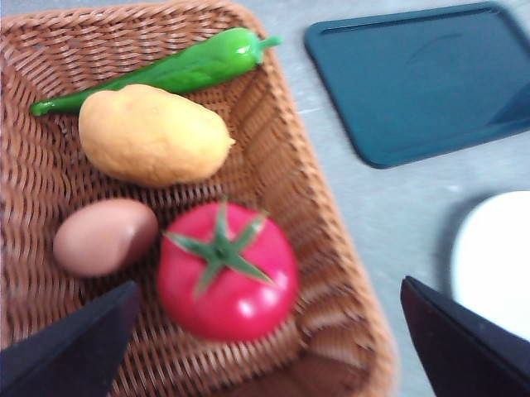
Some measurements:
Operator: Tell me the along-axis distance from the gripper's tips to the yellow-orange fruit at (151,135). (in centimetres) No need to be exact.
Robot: approximately 13 cm
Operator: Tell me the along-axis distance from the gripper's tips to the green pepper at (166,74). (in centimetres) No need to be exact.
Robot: approximately 19 cm
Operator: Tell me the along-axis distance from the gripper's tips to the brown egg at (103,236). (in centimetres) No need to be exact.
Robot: approximately 10 cm
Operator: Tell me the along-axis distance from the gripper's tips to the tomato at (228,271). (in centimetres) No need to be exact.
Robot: approximately 7 cm
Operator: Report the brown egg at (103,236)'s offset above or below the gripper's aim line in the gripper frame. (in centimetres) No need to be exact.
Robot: 3 cm down
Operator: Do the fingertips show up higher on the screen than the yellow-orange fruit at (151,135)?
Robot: no
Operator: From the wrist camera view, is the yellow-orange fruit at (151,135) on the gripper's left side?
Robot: yes
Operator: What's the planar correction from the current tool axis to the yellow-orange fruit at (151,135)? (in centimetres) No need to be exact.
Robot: 7 cm to the left, then 3 cm up
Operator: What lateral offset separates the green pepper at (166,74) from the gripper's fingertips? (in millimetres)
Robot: 78 mm to the left
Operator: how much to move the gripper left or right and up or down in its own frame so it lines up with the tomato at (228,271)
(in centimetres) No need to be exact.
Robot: 2 cm to the left, then 3 cm down
